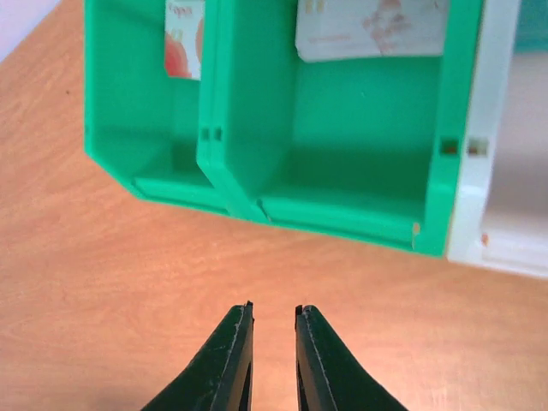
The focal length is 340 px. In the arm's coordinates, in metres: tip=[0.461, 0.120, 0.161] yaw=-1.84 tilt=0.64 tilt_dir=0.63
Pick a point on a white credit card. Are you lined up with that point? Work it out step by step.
White credit card: pixel (336, 29)
Where the gripper would land, going straight down: (373, 250)
Error right in the picture: about -0.027 m
Error up in the picture: about 0.133 m
Picture right, in the arm's axes = (cos(yaw), sin(yaw)) = (cos(-1.84), sin(-1.84)) = (-0.266, -0.964)
Picture up, in the arm's axes = (-sin(yaw), cos(yaw)) = (0.964, -0.266)
Move = error right * picture right + error up * picture up = -0.027 * (-0.266, -0.964) + 0.133 * (0.964, -0.266) = (0.135, -0.009) m
Target = tip + move = (0.461, 0.120) + (0.135, -0.009) = (0.596, 0.111) m
Distance to move = sqrt(0.135^2 + (-0.009)^2) = 0.135 m
Lined up (within 0.02 m)? 0.135 >= 0.02, so no
